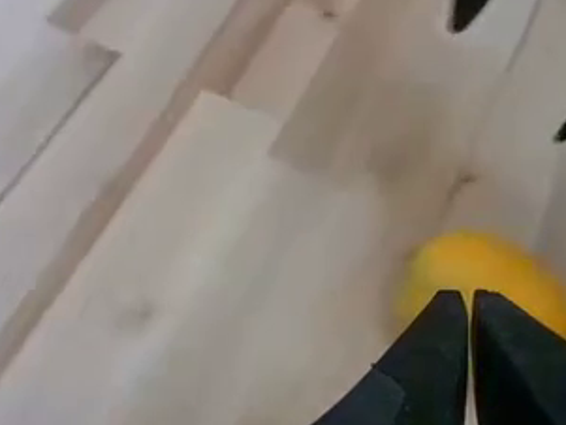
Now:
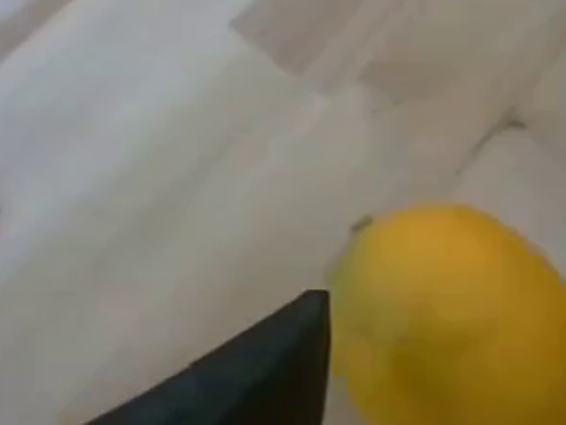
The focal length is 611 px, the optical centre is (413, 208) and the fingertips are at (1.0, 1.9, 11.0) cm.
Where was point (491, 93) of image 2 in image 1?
[447, 164]
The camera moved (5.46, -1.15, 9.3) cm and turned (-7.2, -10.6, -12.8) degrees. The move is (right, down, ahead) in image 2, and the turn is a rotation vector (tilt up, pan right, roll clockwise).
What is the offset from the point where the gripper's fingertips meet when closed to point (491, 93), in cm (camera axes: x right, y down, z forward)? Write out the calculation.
Match in image 1: (447, 164)
Lens distortion: small
Corrected for the turn = (447, 164) rotated by (7.2, 10.6, 12.8) degrees = (582, 106)
Shift in x = 582 − 491 = 91 px
Pixels from centre = 582 − 413 = 169 px
Depth = (focal length × move right − pixels from centre × move ahead) / shift = (611 × 5.46 − 169 × 9.3) / 91 = (3336.06 − 1571.7) / 91 = 1764.36 / 91 = 19.4 cm
Right of the camera = (x − centre x) × depth / focal length = (491 − 413) × 19.4 / 611 = 2.5 cm
Down from the camera = (y − centre y) × depth / focal length = (93 − 208) × 19.4 / 611 = -3.7 cm
Offset = (right, down, depth) − fingertips = (2.5, -3.7, 19.4) − (1.0, 1.9, 11.0) = (1.5, -5.6, 8.4) cm
Between the fingers? no
